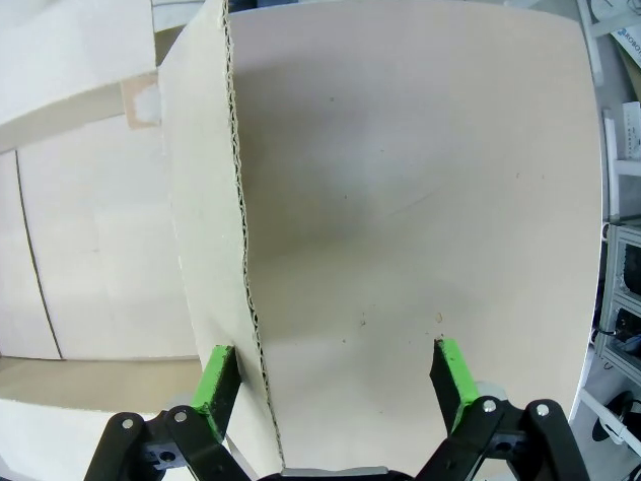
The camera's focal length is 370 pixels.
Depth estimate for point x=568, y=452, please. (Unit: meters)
0.067
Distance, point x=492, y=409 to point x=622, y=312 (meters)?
1.607
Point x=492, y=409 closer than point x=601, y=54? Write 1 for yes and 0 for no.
1
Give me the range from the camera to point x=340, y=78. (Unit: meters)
0.294
